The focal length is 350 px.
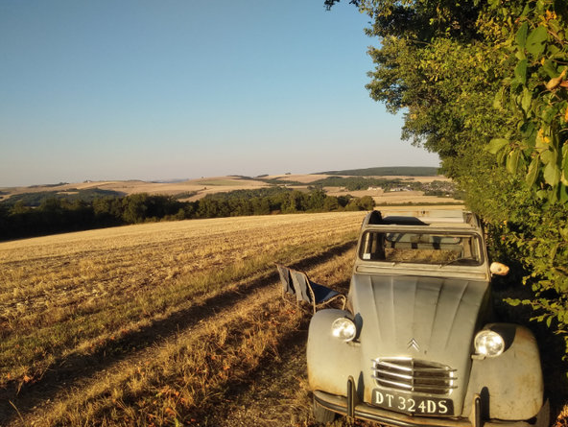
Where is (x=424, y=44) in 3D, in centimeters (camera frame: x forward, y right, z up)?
(1283, 511, 615)

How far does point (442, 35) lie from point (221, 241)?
1501 cm

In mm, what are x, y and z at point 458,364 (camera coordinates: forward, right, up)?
(3074, 1531, -1330)

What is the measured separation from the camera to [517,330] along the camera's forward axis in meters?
3.35

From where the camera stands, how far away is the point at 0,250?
91.2ft

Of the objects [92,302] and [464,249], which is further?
[92,302]

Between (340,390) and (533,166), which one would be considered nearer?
(533,166)

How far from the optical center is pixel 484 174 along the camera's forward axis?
12954 millimetres

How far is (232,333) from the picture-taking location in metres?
6.33

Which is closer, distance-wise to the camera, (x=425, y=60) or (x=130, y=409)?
(x=130, y=409)

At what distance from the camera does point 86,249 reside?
2296cm

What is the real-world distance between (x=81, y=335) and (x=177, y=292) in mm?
2847

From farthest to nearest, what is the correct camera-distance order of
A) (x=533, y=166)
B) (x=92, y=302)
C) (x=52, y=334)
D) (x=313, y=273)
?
(x=313, y=273), (x=92, y=302), (x=52, y=334), (x=533, y=166)

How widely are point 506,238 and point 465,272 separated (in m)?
4.19

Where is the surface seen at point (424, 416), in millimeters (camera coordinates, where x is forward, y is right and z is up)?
(3025, 1222, -1775)

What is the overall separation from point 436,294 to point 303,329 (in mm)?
3316

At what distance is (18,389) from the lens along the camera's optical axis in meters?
4.58

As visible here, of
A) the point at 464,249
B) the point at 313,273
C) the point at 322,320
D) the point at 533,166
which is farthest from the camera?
the point at 313,273

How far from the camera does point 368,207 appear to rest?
178ft

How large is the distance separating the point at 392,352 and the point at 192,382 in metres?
2.80

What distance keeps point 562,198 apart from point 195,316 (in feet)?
22.7

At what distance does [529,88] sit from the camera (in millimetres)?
2323

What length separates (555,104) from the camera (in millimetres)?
2125
